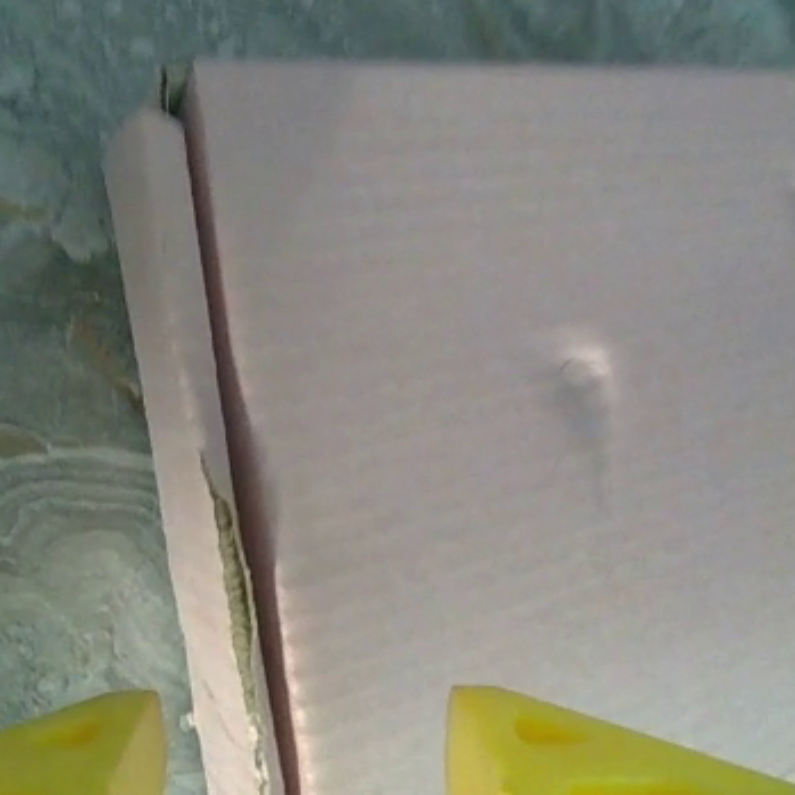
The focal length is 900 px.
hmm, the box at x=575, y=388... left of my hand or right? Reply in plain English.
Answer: The side of the gripper that the box is on is the right.
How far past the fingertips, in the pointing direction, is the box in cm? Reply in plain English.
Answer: Along the gripper's pointing direction, the box lies ahead of the fingertips by 6.3 centimetres.
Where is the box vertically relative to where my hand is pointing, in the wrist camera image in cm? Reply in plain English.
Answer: In the eye-in-hand camera, the up/down gap between the gripper's aim and the box is 1.1 centimetres up.
